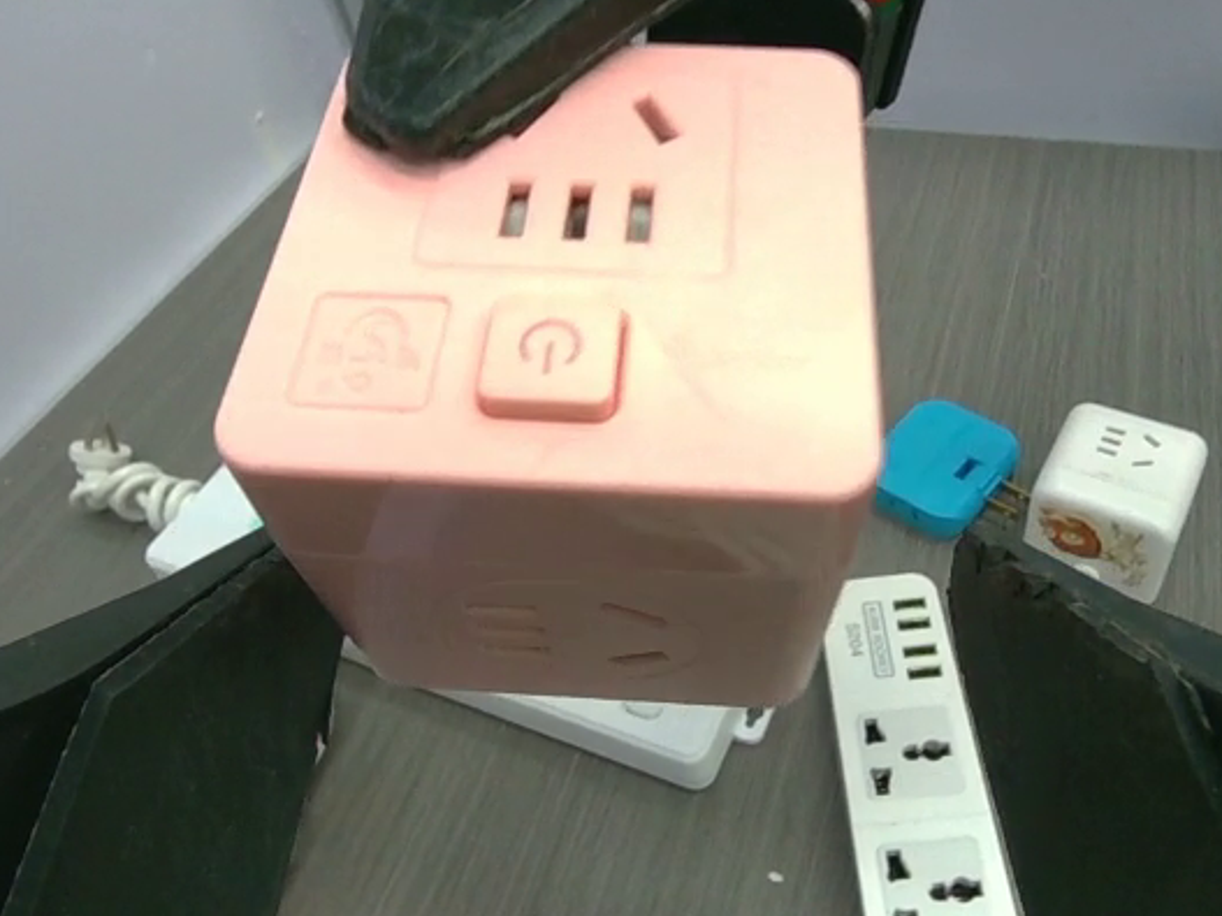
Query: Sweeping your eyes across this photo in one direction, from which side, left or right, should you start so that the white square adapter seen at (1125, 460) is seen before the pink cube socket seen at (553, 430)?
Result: right
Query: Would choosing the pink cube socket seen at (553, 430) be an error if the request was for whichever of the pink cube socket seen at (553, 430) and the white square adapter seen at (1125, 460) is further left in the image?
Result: no
